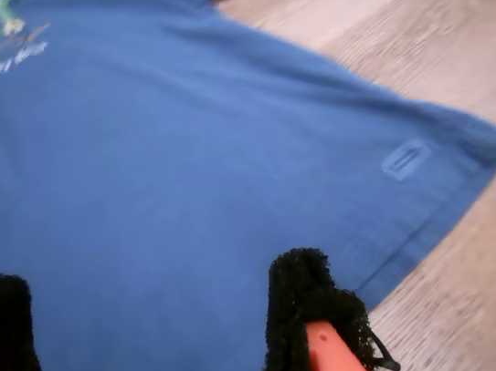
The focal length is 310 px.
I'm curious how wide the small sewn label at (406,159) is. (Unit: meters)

Best guess: 0.019 m.

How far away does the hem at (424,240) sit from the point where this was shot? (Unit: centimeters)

19.9 cm or so.

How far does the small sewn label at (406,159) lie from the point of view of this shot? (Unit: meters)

Estimated at 0.219 m.

